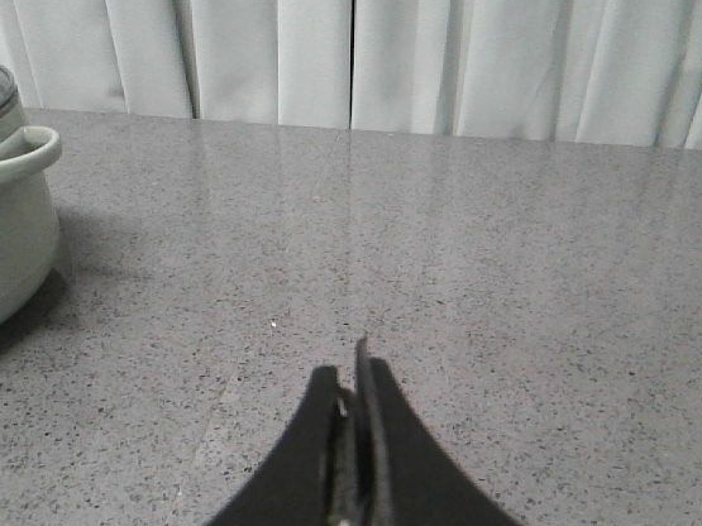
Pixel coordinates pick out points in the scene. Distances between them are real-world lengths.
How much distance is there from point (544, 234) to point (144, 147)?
17.19 inches

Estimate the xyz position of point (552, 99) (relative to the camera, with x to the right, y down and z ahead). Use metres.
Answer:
(0.229, -0.187, 0.713)

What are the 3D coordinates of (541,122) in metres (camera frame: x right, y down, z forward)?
(0.222, -0.165, 0.728)

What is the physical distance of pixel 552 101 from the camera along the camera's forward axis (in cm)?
71.5

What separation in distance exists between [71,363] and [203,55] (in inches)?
18.72

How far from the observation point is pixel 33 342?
0.394 metres

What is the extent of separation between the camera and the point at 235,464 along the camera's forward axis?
0.316m

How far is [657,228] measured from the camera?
1.807ft

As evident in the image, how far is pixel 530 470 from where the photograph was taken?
1.045ft

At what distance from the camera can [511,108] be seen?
2.373ft

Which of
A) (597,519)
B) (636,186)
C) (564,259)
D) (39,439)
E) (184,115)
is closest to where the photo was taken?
(597,519)

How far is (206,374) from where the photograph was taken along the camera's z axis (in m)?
0.372

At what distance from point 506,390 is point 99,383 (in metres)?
0.236

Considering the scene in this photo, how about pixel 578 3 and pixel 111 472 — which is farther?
pixel 578 3

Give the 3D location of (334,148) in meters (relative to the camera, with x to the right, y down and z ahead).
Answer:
(-0.019, -0.130, 0.704)

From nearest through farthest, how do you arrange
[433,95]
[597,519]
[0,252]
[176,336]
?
[597,519] < [0,252] < [176,336] < [433,95]

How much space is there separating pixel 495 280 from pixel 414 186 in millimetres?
177

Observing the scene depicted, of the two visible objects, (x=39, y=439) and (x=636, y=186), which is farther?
(x=636, y=186)

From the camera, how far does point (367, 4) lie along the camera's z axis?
0.684 m

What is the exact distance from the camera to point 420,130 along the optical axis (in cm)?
75.6

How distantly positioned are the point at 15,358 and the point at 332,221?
0.268 meters

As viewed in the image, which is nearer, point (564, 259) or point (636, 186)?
point (564, 259)

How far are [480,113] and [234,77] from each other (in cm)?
30.0
